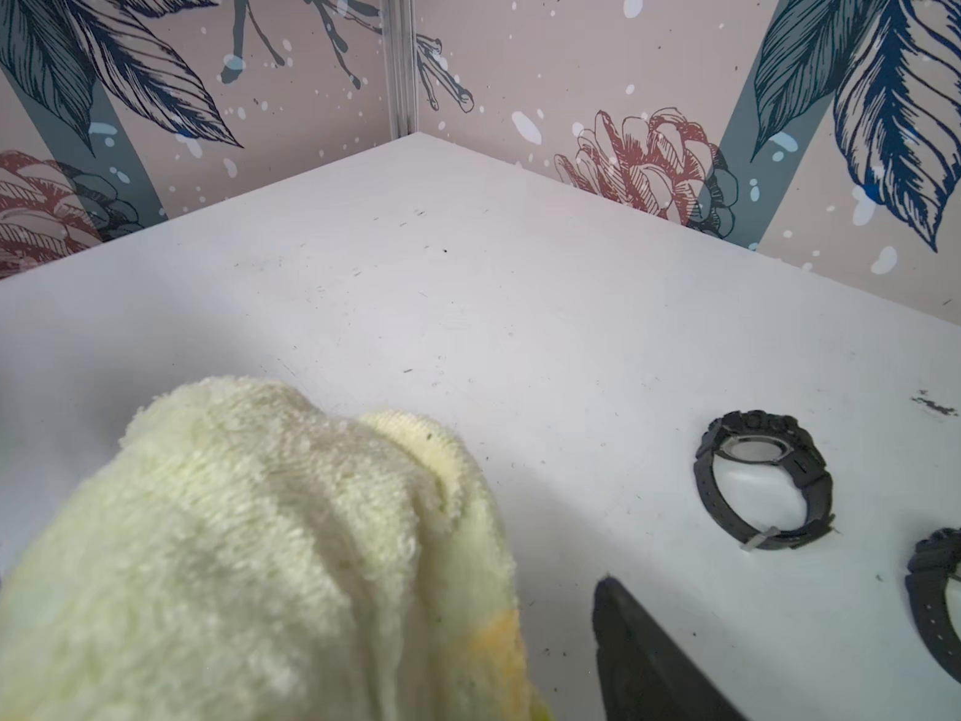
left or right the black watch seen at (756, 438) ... Right.
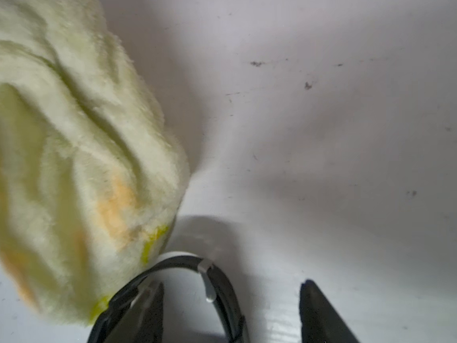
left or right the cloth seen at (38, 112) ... Left.
